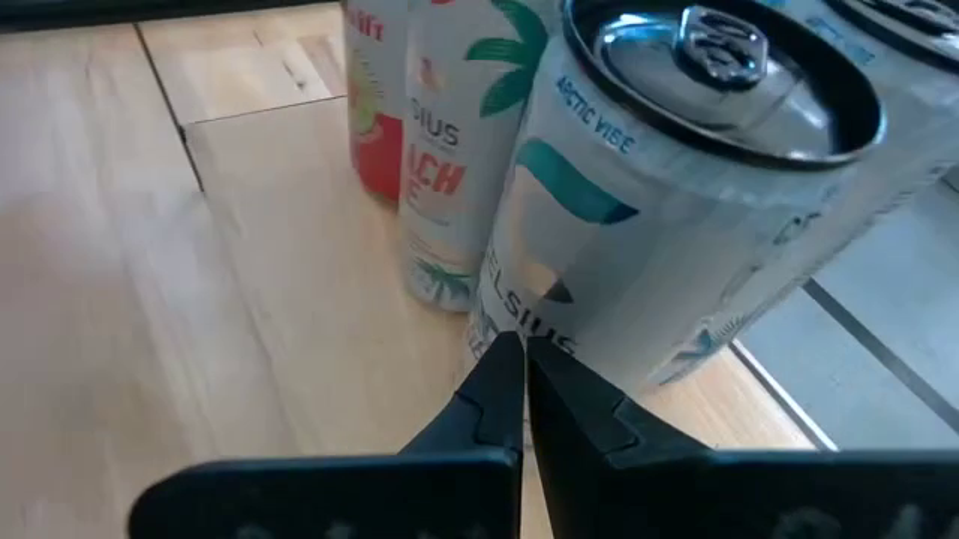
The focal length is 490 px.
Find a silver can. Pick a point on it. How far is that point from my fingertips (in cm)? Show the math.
Where the fingertips would meet: pixel (537, 352), depth ≈ 10.9 cm
Silver can: pixel (694, 136), depth ≈ 8.0 cm
Ahead = object depth − fingertip depth = 8.0 − 10.9 = -2.9 cm
Right of the fingertips ≈ 2.3 cm
Down from the fingertips ≈ -4.0 cm
Total distance = √(ahead² + right² + down²) = √((-2.9)² + 2.3² + (-4.0)²) = 5.4 cm
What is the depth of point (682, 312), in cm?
11.1
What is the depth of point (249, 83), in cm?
36.5
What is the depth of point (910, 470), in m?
0.04
